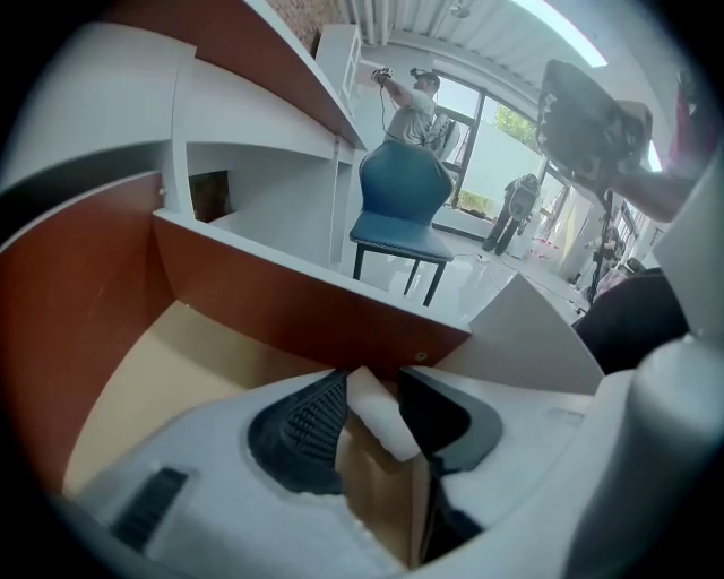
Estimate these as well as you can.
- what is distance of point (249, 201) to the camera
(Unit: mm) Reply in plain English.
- Point (249, 201) sits 575 mm from the camera.
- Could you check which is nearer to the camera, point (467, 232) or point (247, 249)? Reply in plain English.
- Between point (467, 232) and point (247, 249), the one closer to the camera is point (247, 249).
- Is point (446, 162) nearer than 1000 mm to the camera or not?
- no
